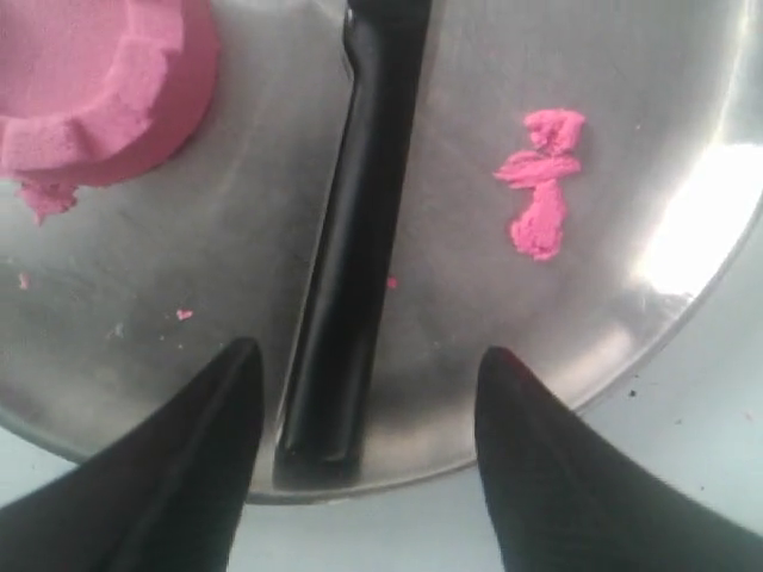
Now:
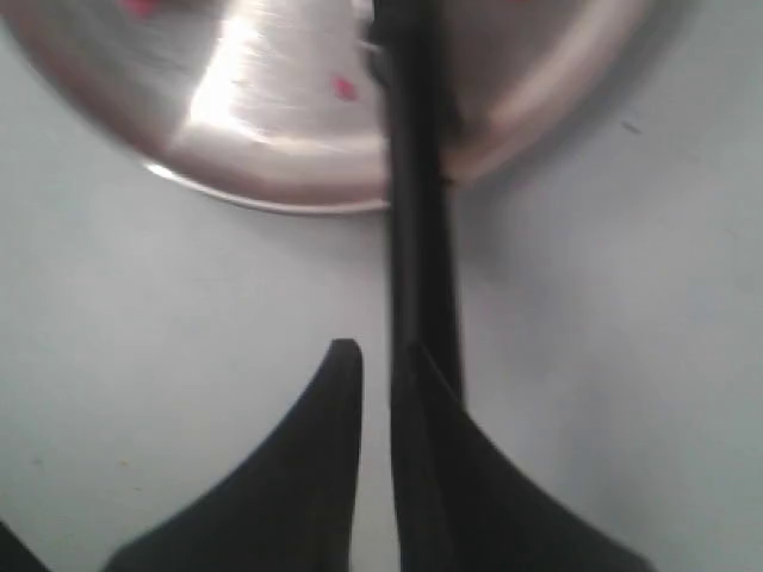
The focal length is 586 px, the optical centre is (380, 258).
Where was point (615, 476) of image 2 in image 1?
out of view
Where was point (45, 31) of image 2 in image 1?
out of view
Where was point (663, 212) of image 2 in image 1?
[670, 466]
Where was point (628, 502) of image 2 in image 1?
out of view
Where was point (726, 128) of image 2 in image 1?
[732, 386]
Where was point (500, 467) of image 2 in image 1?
on the gripper
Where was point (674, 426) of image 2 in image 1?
out of view
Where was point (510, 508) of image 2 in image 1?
on the gripper
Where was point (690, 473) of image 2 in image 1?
out of view
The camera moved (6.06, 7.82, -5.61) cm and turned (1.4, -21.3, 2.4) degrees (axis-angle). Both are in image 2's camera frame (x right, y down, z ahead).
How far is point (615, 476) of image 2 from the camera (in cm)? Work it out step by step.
Same point in image 1: out of view, so can't triangulate
Estimated depth: about 20.3 cm
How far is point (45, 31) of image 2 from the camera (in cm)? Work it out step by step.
Same point in image 1: out of view, so can't triangulate
Estimated depth: about 22.8 cm
